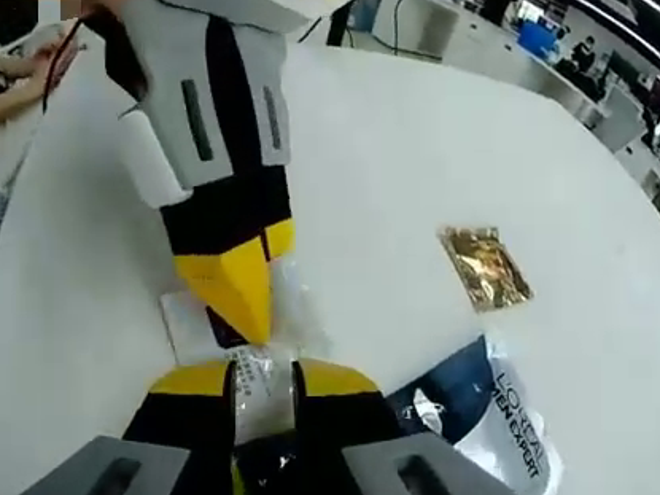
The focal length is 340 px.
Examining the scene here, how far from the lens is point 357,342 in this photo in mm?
153

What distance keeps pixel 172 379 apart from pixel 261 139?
9.4cm

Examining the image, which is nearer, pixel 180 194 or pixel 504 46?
pixel 180 194

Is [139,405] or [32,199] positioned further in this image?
[32,199]

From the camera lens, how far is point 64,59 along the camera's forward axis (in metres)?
0.250

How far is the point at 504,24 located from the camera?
2.951 meters

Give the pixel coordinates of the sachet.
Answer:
(261, 390)

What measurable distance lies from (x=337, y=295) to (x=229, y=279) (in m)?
0.075

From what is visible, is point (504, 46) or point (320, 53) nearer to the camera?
point (320, 53)

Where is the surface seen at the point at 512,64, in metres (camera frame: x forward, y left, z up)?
(1.914, -1.395, 1.234)

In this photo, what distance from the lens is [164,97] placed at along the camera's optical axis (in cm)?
7.9

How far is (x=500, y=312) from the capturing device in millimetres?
191

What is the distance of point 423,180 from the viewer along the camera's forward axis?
0.256 metres

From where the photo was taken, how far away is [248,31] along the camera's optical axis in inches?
4.45

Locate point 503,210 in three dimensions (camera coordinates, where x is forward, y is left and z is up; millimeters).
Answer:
(266, -153, 27)

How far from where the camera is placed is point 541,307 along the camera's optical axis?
20.5 centimetres

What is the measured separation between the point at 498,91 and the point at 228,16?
0.637 metres

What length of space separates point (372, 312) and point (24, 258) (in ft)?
0.600
